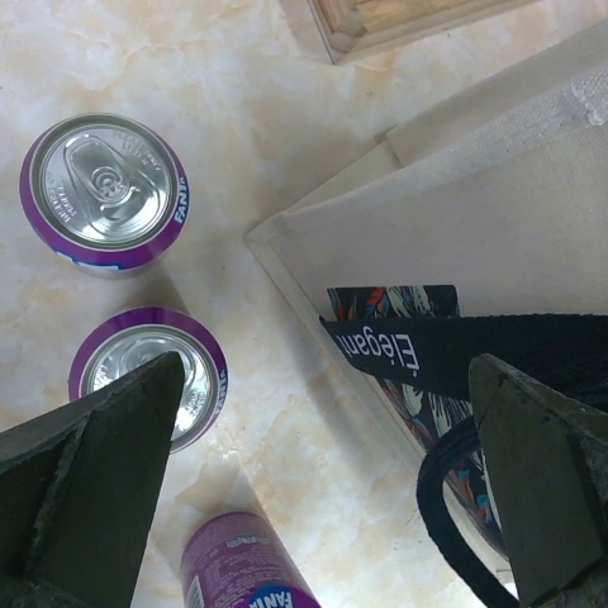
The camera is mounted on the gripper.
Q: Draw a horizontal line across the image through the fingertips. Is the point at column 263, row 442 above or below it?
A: Below
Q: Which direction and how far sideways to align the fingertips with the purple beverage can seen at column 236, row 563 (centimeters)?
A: Left by 4.6 centimeters
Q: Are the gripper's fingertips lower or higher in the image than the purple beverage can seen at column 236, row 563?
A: Higher
